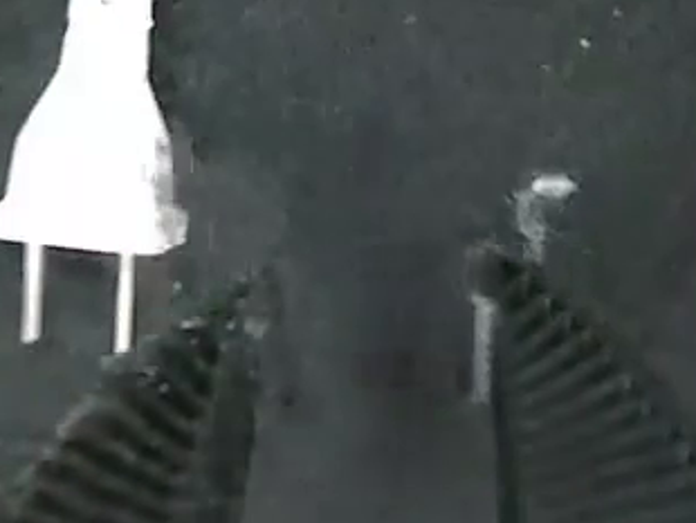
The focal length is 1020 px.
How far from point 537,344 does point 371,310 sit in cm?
4.8

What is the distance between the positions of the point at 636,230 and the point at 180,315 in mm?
73

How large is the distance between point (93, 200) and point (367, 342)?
48 millimetres

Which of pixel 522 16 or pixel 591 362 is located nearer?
pixel 591 362

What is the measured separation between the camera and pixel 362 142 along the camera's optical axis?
147mm

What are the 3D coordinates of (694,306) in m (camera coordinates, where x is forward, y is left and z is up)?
(0.171, -0.058, -0.007)

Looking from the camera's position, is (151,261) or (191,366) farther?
(151,261)

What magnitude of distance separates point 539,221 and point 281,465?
0.184 feet

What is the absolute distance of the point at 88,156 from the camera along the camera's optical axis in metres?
0.14

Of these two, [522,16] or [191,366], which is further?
[522,16]

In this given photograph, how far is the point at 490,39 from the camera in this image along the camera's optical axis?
14.5 cm

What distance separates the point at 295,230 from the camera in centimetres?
15.1

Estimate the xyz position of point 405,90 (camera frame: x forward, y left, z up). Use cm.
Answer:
(14.6, -0.8, 2.5)

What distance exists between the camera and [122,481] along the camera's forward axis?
98mm

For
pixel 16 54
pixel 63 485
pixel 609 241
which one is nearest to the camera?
pixel 63 485

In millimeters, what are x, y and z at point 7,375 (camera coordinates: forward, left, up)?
(150, 48, -16)

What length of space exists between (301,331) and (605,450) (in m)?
0.07

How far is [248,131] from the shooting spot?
0.14 metres

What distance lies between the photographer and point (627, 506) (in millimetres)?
92

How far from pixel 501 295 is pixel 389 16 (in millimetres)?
44

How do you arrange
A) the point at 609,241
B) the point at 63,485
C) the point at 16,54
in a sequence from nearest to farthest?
1. the point at 63,485
2. the point at 16,54
3. the point at 609,241

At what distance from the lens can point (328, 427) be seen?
0.541 ft

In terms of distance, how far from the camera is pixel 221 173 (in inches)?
5.70
